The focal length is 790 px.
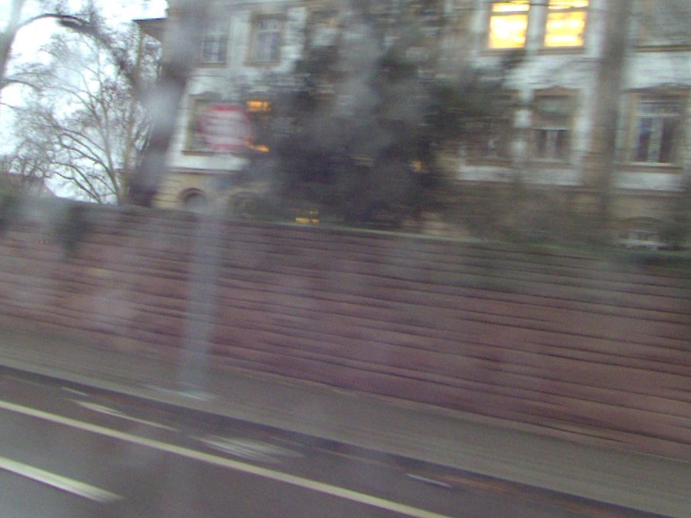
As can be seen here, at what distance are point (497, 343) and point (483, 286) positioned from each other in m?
0.76

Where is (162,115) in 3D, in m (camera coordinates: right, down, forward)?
(-3.86, -2.92, 16.25)

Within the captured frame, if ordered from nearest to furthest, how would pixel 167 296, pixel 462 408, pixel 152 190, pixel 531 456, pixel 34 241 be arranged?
pixel 531 456, pixel 462 408, pixel 167 296, pixel 34 241, pixel 152 190

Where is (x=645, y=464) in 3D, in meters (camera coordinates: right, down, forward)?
(3.36, 2.25, 9.46)

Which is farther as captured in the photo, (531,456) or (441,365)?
(441,365)

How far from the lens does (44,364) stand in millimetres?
10738

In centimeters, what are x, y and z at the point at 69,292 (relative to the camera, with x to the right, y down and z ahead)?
(-496, 58, 1362)

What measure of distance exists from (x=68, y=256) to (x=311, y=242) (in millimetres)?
4704

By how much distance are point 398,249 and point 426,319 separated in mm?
1023

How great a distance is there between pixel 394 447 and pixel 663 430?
3.68 metres

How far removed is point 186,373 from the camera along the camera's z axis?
38.1 feet

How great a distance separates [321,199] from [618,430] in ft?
18.2

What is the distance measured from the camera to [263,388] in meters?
11.6

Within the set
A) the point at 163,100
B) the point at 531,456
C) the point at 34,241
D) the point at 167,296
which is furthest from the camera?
the point at 163,100

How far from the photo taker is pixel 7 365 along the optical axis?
10227 millimetres

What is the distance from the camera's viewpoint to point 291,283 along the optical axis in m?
12.0

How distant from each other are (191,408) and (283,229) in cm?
375

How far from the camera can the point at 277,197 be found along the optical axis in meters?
13.5

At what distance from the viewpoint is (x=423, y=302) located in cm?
1123

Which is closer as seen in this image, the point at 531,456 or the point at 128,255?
the point at 531,456

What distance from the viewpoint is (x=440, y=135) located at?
1337cm

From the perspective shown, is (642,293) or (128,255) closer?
(642,293)

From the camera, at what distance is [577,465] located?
28.7 feet
